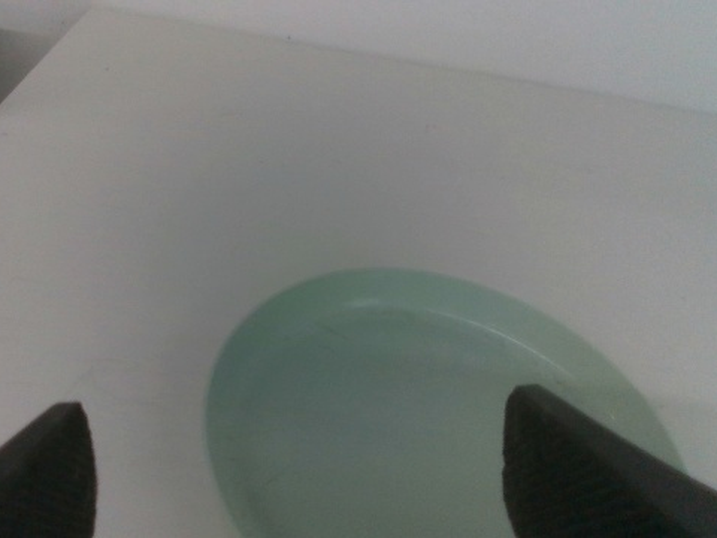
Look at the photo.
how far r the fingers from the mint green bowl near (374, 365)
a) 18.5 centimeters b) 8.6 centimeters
a
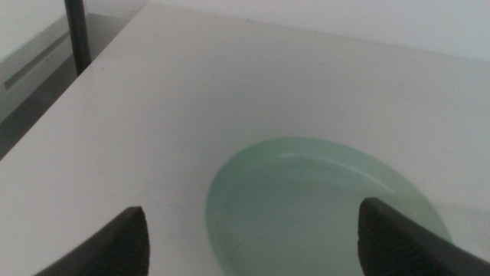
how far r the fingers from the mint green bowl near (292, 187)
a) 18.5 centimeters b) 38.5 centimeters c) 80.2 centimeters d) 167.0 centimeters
a
